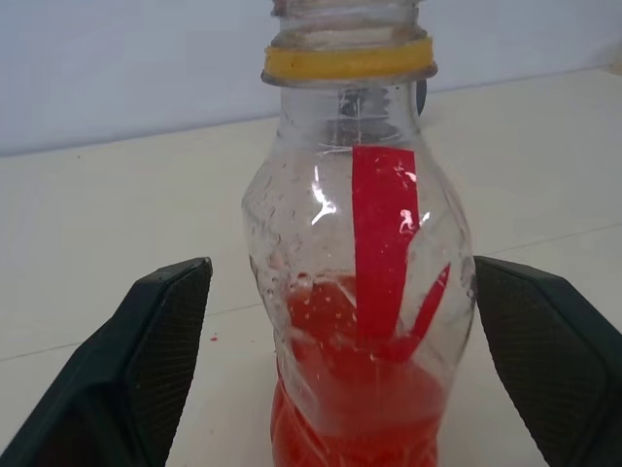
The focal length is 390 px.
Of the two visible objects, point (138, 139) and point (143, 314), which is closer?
point (143, 314)

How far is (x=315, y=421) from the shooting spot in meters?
0.103

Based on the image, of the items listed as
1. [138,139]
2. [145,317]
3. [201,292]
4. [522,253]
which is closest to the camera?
[145,317]

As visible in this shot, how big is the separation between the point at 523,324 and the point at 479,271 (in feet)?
0.063

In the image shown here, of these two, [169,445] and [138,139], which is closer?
[169,445]

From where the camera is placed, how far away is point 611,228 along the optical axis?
0.830ft

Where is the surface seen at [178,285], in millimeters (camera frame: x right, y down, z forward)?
(-27, 10, 79)

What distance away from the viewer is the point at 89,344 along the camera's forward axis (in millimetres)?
61

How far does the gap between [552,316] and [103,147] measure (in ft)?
1.717

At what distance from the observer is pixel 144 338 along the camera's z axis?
0.064m

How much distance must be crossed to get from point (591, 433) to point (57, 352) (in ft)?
0.775

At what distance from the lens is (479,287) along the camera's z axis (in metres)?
0.094

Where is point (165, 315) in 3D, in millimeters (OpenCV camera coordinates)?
(-27, 15, 71)

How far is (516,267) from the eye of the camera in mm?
84

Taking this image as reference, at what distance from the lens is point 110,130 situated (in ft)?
1.592

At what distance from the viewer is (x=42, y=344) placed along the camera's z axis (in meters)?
0.213

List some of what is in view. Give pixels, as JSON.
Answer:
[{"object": "bottle", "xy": [362, 291]}]
